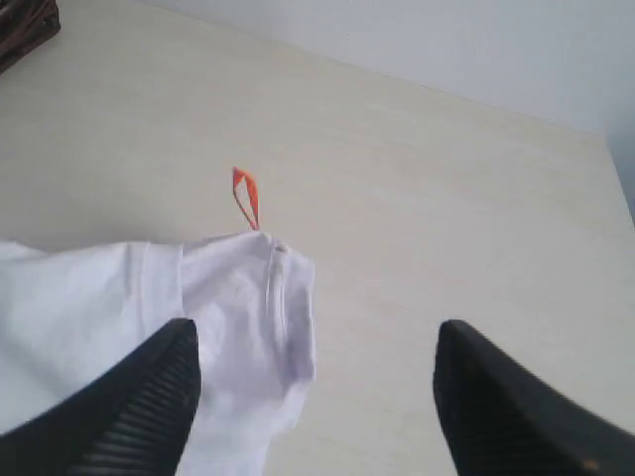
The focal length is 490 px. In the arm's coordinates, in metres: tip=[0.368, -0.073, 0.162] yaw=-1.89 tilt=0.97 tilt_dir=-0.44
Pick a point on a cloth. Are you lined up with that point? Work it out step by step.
Cloth: pixel (261, 371)
Going straight down, the gripper lands at: (246, 465)
Error right in the picture ≈ 0.004 m
Error up in the picture ≈ 0.052 m
Picture right, in the arm's axes = (cos(yaw), sin(yaw)) = (cos(-1.89), sin(-1.89)) = (-0.314, -0.949)
Picture up, in the arm's axes = (-sin(yaw), cos(yaw)) = (0.949, -0.314)
Move = error right × picture right + error up × picture up = 0.004 × (-0.314, -0.949) + 0.052 × (0.949, -0.314) = (0.048, -0.020) m
New position = tip + move = (0.368, -0.073) + (0.048, -0.020) = (0.416, -0.093) m
Length of the move = √(0.048² + (-0.020)²) = 0.052 m
Lined up (within 0.02 m)? 0.052 ≥ 0.02, so no
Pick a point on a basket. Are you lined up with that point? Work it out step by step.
Basket: pixel (30, 22)
Going straight down, the gripper lands at: (246, 465)
Error right in the picture ≈ -0.206 m
Error up in the picture ≈ 0.318 m
Picture right, in the arm's axes = (cos(yaw), sin(yaw)) = (cos(-1.89), sin(-1.89)) = (-0.314, -0.949)
Picture up, in the arm's axes = (-sin(yaw), cos(yaw)) = (0.949, -0.314)
Move = error right × picture right + error up × picture up = -0.206 × (-0.314, -0.949) + 0.318 × (0.949, -0.314) = (0.366, 0.096) m
New position = tip + move = (0.368, -0.073) + (0.366, 0.096) = (0.734, 0.023) m
Length of the move = √(0.366² + 0.096²) = 0.378 m
Lined up (within 0.02 m)? 0.378 ≥ 0.02, so no
